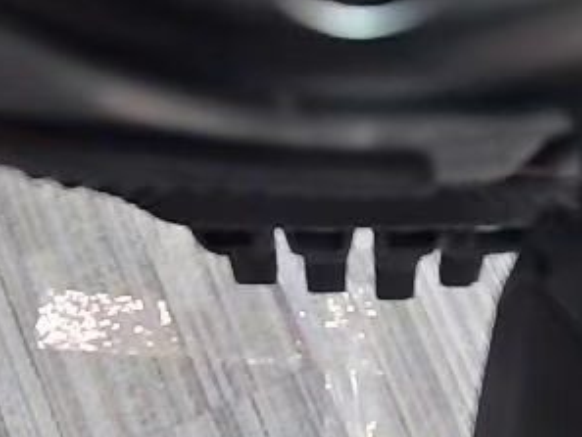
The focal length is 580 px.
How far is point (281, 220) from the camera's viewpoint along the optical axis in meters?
0.075

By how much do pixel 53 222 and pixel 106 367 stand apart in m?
0.155

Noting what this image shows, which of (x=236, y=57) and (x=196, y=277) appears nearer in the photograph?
(x=236, y=57)

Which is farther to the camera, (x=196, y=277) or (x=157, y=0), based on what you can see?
(x=196, y=277)

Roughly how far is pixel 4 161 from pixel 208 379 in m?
0.532

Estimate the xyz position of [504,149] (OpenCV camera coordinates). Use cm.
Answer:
(1.9, -0.6, 5.1)

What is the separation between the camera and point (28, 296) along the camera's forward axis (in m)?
0.605

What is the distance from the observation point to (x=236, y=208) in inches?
2.92

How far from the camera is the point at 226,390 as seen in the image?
564 mm

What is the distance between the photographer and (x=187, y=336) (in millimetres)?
581

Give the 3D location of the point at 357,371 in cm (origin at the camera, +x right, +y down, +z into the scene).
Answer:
(6.5, 15.0, 55.7)

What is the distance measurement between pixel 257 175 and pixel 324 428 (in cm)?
53.0

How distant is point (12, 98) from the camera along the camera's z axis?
0.056 meters

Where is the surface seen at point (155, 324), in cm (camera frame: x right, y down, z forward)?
(-13.3, 10.6, 58.7)

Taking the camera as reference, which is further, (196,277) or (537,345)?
(196,277)

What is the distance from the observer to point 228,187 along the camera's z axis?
65 millimetres

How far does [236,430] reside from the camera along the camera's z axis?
0.552m

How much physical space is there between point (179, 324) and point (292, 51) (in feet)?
1.839

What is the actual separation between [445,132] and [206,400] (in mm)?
554

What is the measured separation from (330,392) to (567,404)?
534 millimetres

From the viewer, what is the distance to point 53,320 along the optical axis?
1.956 feet
